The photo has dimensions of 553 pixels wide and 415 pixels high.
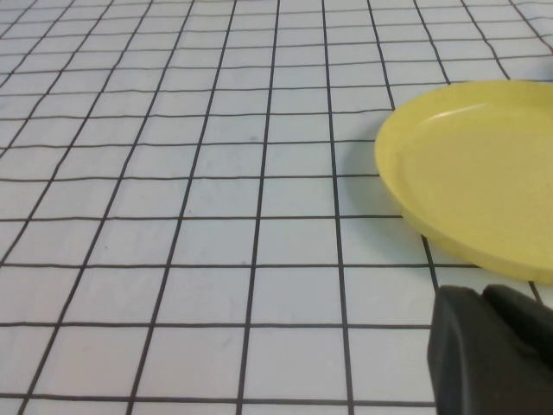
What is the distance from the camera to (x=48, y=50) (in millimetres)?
520

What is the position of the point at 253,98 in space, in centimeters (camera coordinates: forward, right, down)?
(42.2, -1.6, -9.3)

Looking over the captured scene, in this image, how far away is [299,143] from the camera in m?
0.371

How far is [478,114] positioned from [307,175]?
13.6cm

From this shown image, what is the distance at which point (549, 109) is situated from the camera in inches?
14.57

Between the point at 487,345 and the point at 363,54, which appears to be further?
the point at 363,54

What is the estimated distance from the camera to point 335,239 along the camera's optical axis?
29.8cm

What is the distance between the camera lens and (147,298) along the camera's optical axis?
27.6 centimetres

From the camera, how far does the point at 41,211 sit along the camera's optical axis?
13.20 inches

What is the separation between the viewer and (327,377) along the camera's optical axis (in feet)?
0.771

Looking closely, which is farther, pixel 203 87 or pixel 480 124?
pixel 203 87

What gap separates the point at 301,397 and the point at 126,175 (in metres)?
0.202

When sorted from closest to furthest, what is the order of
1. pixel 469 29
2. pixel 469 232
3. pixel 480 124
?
pixel 469 232
pixel 480 124
pixel 469 29

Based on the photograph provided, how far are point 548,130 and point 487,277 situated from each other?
0.483ft

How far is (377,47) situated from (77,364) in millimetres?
369

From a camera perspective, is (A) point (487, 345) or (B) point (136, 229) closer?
(A) point (487, 345)

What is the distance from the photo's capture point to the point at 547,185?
1.039ft

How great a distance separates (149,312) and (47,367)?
53 millimetres

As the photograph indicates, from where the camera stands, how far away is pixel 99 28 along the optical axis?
1.812ft

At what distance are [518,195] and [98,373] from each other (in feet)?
0.826

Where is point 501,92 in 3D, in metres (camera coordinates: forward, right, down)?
(0.377, 0.164, -0.087)

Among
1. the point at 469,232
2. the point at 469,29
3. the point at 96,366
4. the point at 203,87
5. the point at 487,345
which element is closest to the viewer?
the point at 487,345

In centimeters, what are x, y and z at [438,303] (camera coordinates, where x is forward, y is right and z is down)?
(10.9, 3.4, 1.8)
